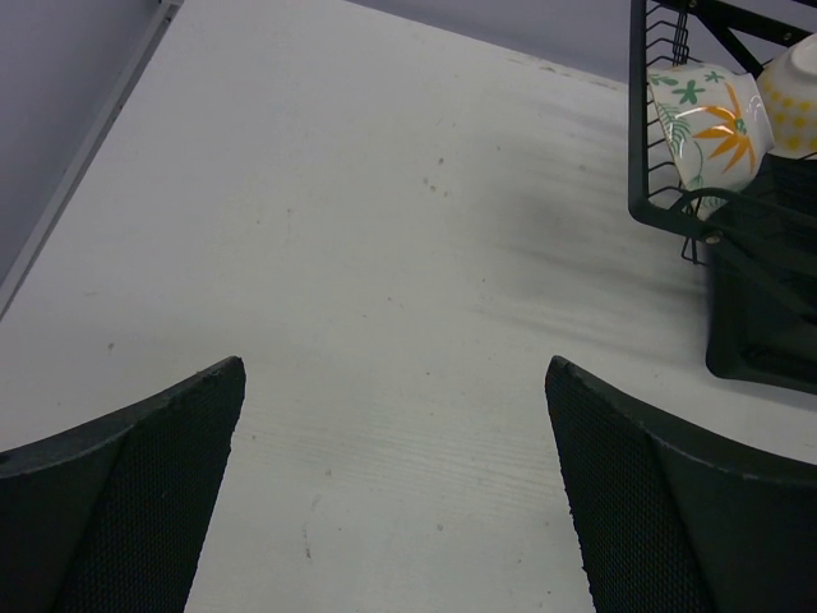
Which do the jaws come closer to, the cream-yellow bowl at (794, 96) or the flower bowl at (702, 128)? the flower bowl
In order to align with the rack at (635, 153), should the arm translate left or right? right
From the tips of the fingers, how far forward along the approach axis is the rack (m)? 0.224 m
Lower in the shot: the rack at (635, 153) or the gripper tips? the gripper tips
